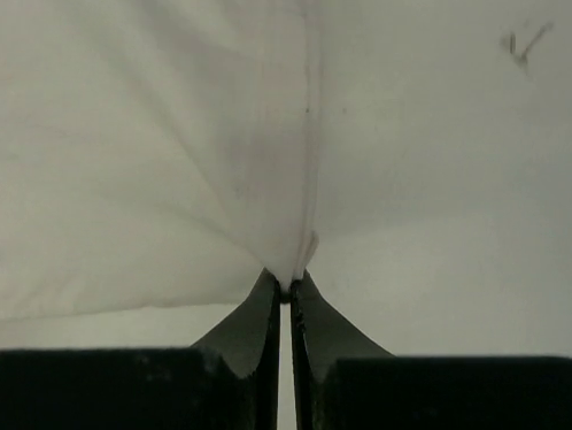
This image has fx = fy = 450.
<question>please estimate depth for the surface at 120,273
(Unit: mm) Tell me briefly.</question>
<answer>The camera sees the surface at 120,273 at a depth of 279 mm.</answer>
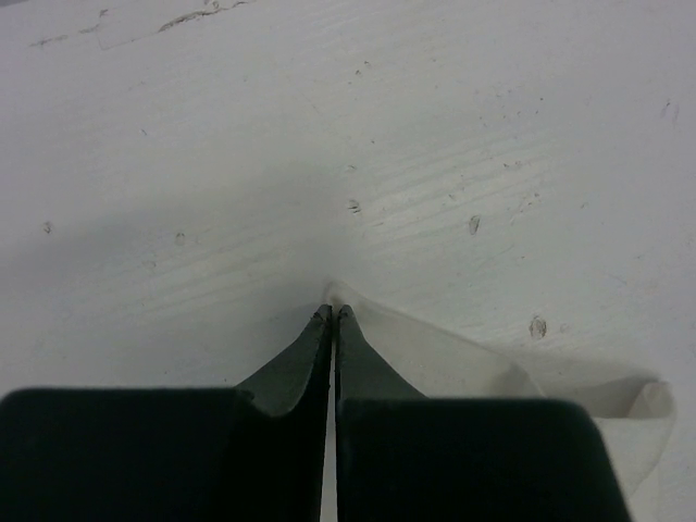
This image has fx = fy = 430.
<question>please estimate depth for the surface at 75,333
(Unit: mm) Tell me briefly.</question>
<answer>The camera sees the surface at 75,333 at a depth of 147 mm.</answer>
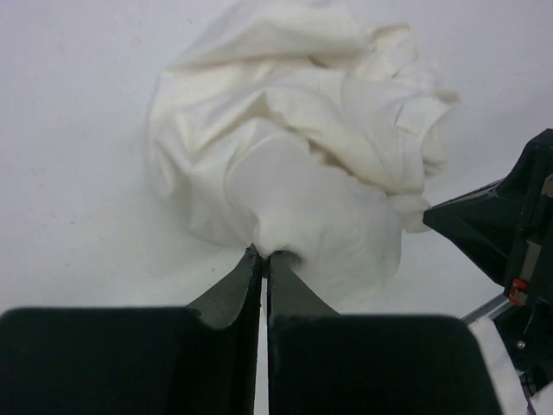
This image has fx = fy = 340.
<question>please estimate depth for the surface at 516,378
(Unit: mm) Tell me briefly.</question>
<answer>The camera sees the surface at 516,378 at a depth of 408 mm.</answer>
